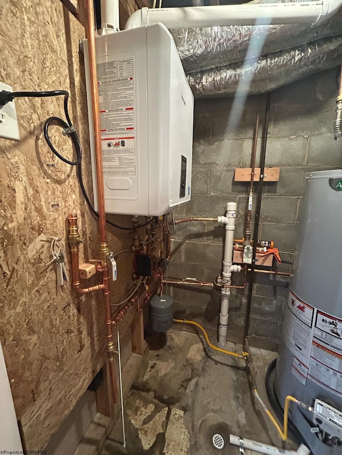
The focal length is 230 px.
How far is the spot at column 325, row 294 from where the picture was taken? Use a full sentence.
By my estimate, the spot at column 325, row 294 is 101 centimeters from the camera.
Check if the copper pipe at column 253, row 167 is closer to camera than the coiled black wire at column 74, row 139.
no
dist the copper pipe at column 253, row 167 to the coiled black wire at column 74, row 139? Use a full sentence.
The direct distance between the copper pipe at column 253, row 167 and the coiled black wire at column 74, row 139 works out to 112 centimeters.
Depth reading at the white pvc pipe at column 227, row 270? Use a full sentence.
From the viewpoint of this photo, the white pvc pipe at column 227, row 270 is 162 centimeters away.
does the spot at column 154, row 130 sit further than 200 centimeters away from the lens
no
